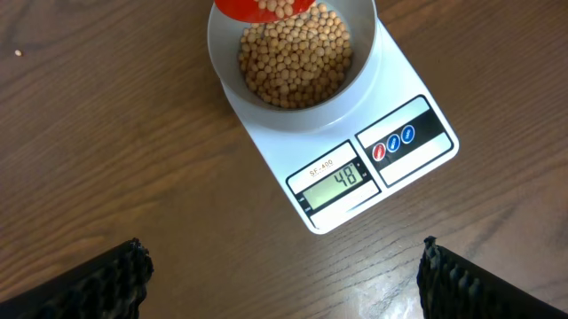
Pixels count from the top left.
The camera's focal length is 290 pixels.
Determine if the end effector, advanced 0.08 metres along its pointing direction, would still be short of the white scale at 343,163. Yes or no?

Yes

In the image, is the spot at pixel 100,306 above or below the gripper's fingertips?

Below

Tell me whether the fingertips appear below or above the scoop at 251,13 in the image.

Below

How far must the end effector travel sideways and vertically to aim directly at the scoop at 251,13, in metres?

Left 0.021 metres / up 0.075 metres

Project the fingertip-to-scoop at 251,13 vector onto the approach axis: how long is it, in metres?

0.131 metres

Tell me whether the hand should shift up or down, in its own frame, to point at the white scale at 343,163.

Down

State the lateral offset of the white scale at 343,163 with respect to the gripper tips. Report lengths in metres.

Right 0.051 metres

